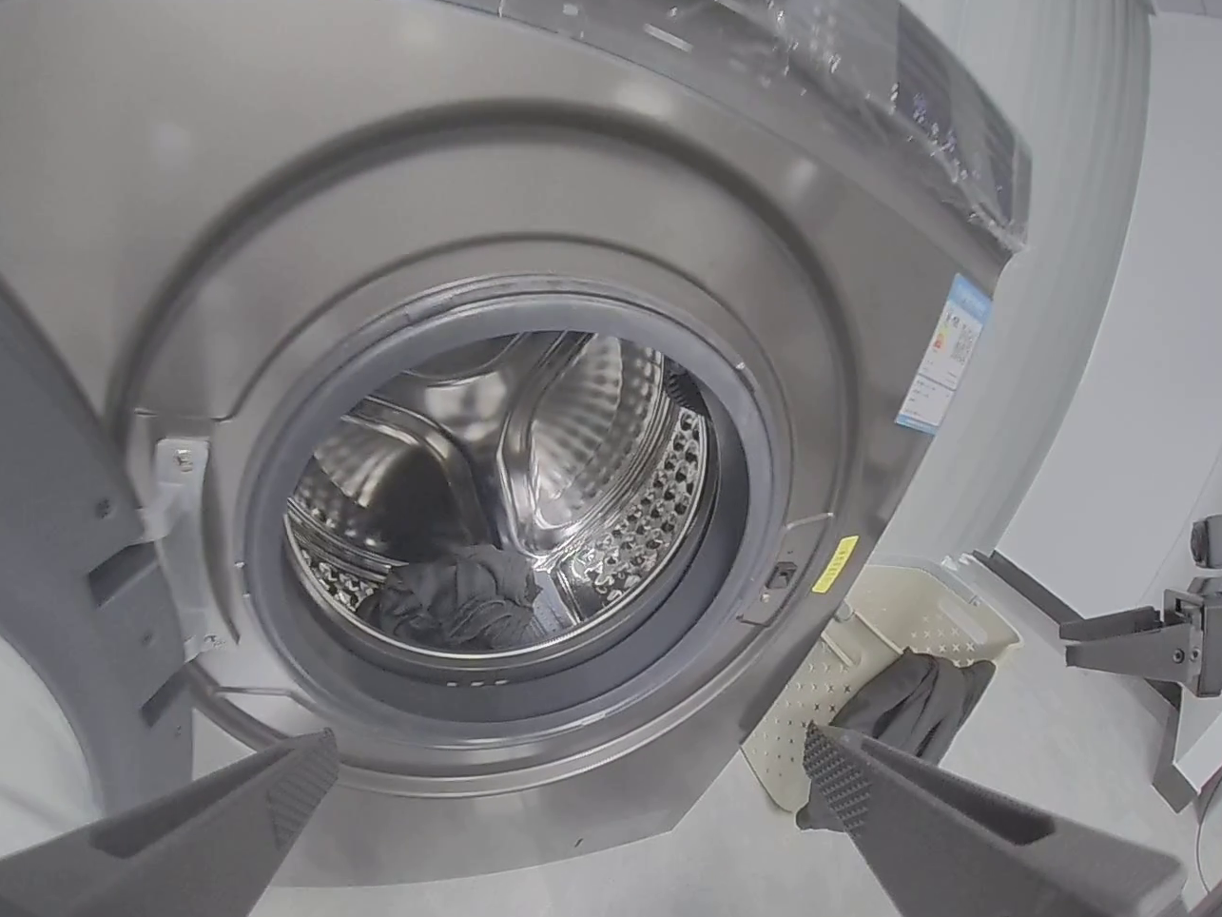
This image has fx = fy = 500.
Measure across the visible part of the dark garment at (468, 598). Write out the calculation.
Physical size ≈ 17.5 cm
Edges: (368, 598), (536, 598)
Apparent size = 536 - 368 = 168 px
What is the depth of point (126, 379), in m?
0.17
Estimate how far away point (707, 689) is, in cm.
41.9
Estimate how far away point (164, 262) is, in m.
0.15
